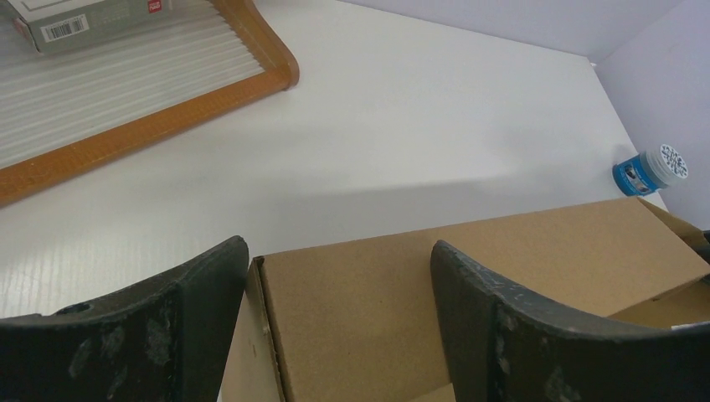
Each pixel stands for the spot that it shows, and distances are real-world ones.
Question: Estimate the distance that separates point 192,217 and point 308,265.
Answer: 0.201 metres

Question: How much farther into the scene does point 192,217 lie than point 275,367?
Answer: 0.180 metres

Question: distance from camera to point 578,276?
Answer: 0.181 metres

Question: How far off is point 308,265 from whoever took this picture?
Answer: 0.129 metres

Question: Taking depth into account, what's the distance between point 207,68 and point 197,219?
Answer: 0.153 metres

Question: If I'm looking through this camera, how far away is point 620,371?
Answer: 0.048 metres

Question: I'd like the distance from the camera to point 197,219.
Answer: 0.294 metres

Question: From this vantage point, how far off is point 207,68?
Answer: 0.346 metres

